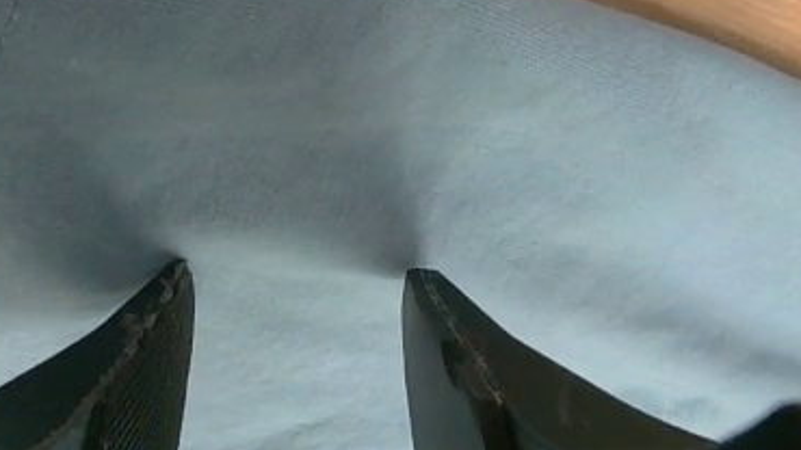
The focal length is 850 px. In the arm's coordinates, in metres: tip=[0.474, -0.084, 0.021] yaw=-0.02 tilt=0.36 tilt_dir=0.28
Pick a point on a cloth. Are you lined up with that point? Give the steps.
Cloth: pixel (1, 61)
Where the gripper would land: (293, 254)
Error right in the picture: about -0.038 m
Error up in the picture: about 0.051 m
Picture right, in the arm's axes = (cos(yaw), sin(yaw)) = (cos(-0.02), sin(-0.02)) = (1.000, -0.020)
Picture up, in the arm's axes = (-sin(yaw), cos(yaw)) = (0.020, 1.000)
Move = error right * picture right + error up * picture up = -0.038 * (1.000, -0.020) + 0.051 * (0.020, 1.000) = (-0.037, 0.052) m
Goal = tip + move = (0.474, -0.084) + (-0.037, 0.052) = (0.437, -0.032) m
Distance to move = sqrt((-0.037)^2 + 0.052^2) = 0.064 m
Lined up (within 0.02 m)? 0.064 >= 0.02, so no
